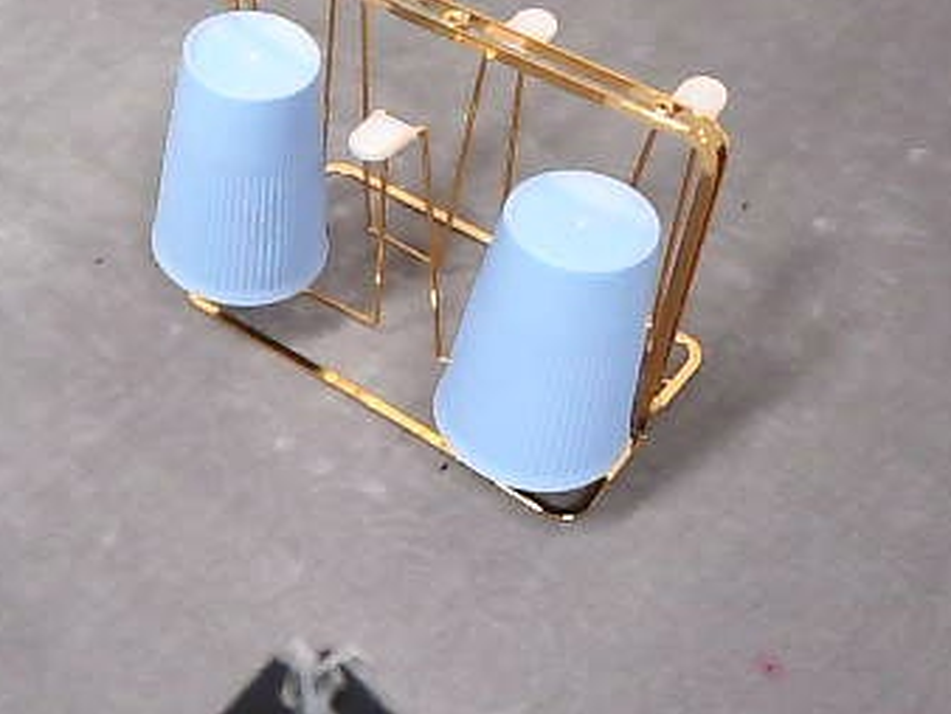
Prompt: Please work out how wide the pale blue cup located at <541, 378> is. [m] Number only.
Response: 0.068

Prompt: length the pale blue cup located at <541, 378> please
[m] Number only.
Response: 0.125

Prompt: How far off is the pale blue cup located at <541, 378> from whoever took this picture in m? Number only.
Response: 0.470

